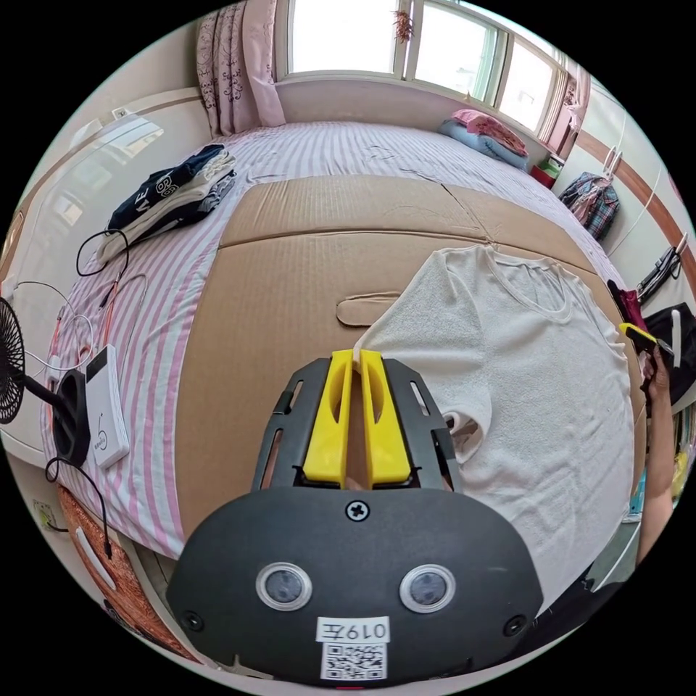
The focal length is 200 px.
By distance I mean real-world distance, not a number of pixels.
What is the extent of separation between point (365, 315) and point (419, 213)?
1.125 ft

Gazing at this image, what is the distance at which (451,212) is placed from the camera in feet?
1.43

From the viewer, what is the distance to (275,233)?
36.7 centimetres

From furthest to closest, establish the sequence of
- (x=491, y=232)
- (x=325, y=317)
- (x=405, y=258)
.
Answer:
(x=491, y=232), (x=405, y=258), (x=325, y=317)

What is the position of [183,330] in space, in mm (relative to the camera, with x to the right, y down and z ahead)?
(-293, -38, 283)

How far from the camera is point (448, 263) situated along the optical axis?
0.34 m

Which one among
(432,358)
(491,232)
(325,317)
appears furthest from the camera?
(491,232)

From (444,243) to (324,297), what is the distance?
29.3cm

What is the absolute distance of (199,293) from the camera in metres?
0.32

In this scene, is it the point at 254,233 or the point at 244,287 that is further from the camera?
the point at 254,233

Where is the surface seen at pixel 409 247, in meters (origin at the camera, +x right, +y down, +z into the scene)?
(0.116, -0.205, 0.361)

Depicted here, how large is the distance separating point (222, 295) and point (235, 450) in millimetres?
252

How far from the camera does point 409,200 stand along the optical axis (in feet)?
1.44

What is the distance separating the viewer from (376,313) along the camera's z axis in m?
0.29

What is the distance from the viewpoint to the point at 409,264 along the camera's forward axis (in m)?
0.34

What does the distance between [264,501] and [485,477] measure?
26.9 centimetres

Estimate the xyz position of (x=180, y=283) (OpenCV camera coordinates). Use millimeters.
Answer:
(-359, -143, 324)

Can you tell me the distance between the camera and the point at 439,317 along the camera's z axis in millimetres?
291

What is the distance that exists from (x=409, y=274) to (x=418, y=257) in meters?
0.05

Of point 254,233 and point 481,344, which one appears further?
point 254,233

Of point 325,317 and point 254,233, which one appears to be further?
point 254,233

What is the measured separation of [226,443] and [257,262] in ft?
1.00

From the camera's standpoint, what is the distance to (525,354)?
272 millimetres
